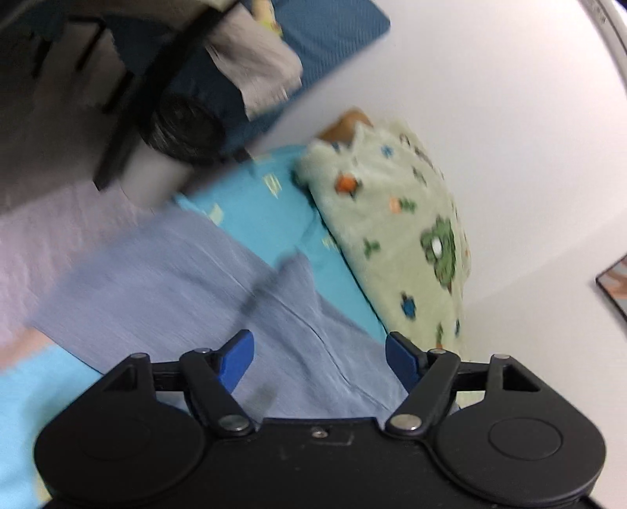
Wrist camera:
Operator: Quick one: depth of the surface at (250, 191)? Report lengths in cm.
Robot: 45.0
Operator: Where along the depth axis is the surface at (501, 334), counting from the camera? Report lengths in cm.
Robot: 104.3
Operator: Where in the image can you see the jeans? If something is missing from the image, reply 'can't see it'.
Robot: (188, 289)
